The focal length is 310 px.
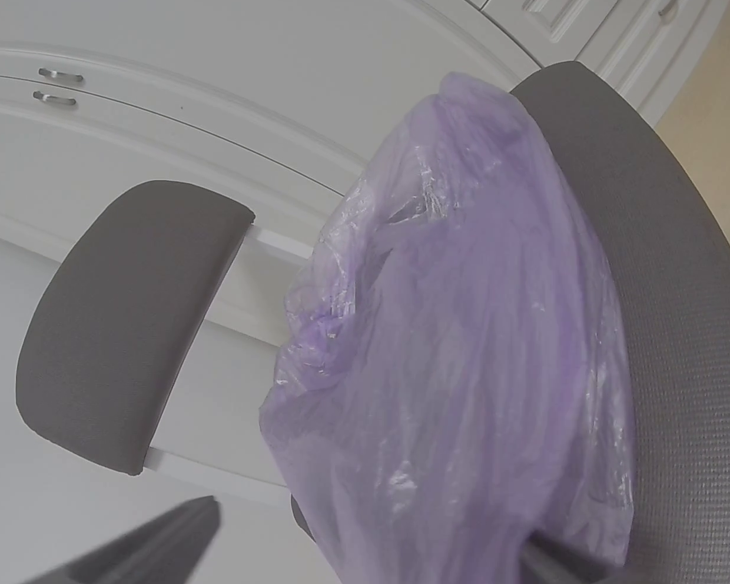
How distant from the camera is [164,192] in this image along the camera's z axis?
38.2 centimetres

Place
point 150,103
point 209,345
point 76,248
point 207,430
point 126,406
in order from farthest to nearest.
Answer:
point 209,345, point 207,430, point 150,103, point 76,248, point 126,406

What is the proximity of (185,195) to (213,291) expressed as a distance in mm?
157

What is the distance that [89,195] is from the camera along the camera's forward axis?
1.544 ft

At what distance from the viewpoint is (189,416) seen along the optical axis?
0.658m

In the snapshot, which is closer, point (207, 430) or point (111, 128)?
point (111, 128)

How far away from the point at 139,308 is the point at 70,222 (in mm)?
452

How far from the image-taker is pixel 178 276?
1.101 feet

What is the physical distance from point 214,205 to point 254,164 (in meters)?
0.146

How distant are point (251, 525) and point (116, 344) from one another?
0.540 m

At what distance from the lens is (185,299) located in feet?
1.077

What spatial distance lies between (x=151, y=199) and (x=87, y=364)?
0.789ft

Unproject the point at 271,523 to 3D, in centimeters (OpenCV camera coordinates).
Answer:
(-21.3, 53.2, 55.6)

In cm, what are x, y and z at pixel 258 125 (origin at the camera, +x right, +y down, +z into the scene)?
(-16.9, -28.6, 47.3)

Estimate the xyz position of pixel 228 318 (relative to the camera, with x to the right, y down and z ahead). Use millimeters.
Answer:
(-319, 54, 673)

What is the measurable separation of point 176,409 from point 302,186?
2.024 feet

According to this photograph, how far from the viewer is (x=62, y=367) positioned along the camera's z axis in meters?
0.229

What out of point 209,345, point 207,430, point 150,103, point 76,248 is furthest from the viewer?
point 209,345

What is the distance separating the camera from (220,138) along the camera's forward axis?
47.3 centimetres

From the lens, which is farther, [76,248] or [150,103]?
[150,103]

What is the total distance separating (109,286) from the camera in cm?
29.2

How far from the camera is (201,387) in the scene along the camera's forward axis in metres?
0.744

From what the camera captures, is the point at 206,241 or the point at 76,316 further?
the point at 206,241
